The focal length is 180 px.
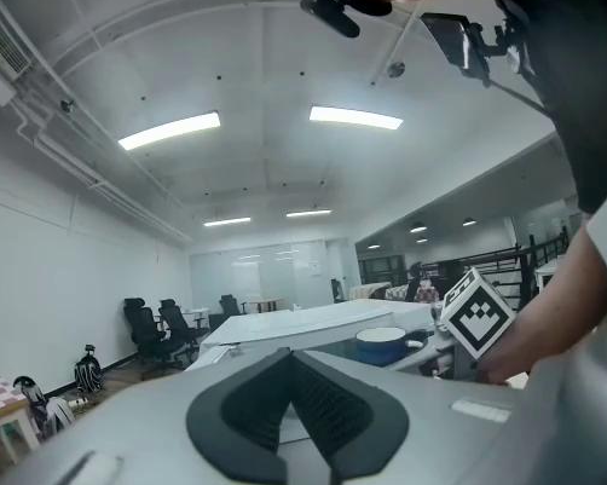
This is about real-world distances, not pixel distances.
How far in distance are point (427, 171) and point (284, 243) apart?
14.536 feet

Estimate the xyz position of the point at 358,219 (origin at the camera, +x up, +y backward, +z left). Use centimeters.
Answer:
(79.8, -615.9, -187.5)

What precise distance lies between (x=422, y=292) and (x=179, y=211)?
622.3 centimetres

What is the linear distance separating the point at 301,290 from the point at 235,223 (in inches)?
125.71

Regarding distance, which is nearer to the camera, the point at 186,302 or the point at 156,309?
the point at 156,309

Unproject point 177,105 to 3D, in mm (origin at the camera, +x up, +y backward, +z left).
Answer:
(2095, -2033, 1804)

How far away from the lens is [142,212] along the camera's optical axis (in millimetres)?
2834

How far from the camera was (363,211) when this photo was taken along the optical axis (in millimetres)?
5765

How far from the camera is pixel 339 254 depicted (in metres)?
6.49

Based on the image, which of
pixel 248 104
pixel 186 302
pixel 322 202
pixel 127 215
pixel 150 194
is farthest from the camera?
pixel 322 202

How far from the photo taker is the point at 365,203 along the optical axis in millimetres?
5598

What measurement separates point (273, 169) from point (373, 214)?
3068 mm

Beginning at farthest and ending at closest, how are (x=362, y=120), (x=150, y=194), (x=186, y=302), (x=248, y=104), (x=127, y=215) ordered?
(x=186, y=302)
(x=150, y=194)
(x=127, y=215)
(x=248, y=104)
(x=362, y=120)

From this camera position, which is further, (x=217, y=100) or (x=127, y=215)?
(x=127, y=215)

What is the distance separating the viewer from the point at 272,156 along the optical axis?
12.814 ft

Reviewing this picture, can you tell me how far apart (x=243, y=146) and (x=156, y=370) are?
14.425 ft

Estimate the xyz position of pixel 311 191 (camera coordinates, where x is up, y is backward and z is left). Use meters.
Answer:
(1.647, -5.859, -0.262)

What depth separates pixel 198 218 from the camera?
17.454 feet

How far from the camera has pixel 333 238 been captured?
6323mm

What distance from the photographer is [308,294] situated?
577.1cm

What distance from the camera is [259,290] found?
217.75 inches

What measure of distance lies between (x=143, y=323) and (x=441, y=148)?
5769mm

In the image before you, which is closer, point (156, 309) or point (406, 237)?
point (156, 309)
